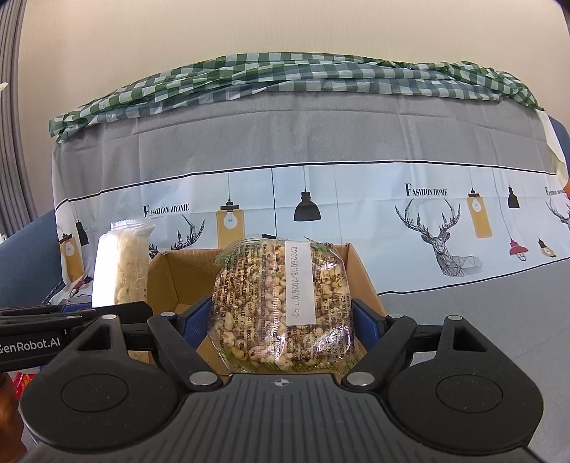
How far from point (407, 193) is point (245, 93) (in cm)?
43.3

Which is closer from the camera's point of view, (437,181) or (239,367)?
(239,367)

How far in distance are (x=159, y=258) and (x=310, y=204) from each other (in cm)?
33.9

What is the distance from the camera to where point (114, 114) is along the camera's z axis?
1.620 ft

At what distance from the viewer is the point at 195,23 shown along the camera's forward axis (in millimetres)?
570

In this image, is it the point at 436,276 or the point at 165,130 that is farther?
the point at 165,130

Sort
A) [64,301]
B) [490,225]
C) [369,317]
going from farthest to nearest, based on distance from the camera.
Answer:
[490,225] > [64,301] > [369,317]

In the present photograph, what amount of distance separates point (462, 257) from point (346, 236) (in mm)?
280

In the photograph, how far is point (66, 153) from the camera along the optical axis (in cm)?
50.0

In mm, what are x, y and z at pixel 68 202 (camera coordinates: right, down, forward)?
(-536, -92, 503)

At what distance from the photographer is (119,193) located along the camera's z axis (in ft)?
1.83

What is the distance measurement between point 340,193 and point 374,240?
12.5 cm

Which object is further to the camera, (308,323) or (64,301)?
(64,301)

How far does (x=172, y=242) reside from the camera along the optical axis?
56.6 cm

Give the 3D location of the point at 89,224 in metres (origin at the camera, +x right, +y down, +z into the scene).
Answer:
(-0.508, -0.040, 0.564)

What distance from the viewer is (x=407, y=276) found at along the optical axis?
0.50m

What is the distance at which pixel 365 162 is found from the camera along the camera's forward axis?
56.4cm

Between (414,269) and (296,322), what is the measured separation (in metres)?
0.48

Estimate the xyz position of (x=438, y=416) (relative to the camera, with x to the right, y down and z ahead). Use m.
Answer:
(0.032, 0.037, 0.039)

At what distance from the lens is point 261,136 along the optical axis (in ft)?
1.82

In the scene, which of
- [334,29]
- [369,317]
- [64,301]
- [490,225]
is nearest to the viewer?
[369,317]

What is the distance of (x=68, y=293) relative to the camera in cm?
46.9

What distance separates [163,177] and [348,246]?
450 millimetres
